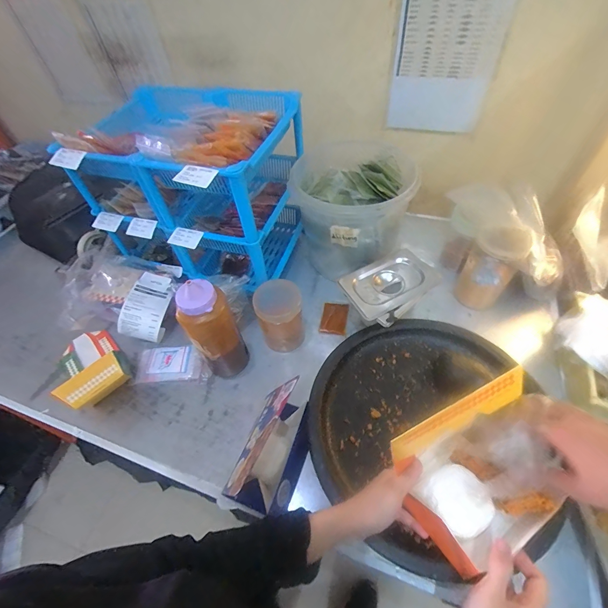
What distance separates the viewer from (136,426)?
23.66 inches

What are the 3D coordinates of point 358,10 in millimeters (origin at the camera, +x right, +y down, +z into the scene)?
(118, -634, 699)

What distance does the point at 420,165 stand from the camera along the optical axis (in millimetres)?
845

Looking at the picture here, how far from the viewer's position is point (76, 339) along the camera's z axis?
70.7cm

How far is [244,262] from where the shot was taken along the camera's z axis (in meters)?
0.805

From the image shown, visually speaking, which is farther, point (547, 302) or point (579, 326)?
point (547, 302)

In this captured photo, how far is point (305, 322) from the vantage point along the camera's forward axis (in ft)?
2.312

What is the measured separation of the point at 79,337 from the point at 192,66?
2.484ft

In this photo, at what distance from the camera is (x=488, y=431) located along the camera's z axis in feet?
1.258

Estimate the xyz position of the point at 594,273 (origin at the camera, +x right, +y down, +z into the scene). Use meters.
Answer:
(0.545, -0.057, 0.606)

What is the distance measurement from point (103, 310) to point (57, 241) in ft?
1.339

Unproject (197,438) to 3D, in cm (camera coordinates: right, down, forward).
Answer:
(-19.2, 24.3, 58.4)

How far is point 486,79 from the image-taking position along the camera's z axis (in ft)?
2.289

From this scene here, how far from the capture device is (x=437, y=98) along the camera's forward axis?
2.448 ft

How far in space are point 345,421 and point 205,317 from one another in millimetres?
279

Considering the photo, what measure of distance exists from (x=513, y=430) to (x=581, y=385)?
27.4 cm

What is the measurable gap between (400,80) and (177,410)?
0.866 m

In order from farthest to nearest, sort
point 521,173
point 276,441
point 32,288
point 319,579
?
point 319,579
point 32,288
point 521,173
point 276,441

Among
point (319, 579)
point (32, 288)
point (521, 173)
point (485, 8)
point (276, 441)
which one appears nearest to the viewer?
point (276, 441)

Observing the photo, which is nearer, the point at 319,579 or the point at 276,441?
the point at 276,441

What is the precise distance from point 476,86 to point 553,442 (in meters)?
0.736

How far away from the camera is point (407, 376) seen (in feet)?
1.874
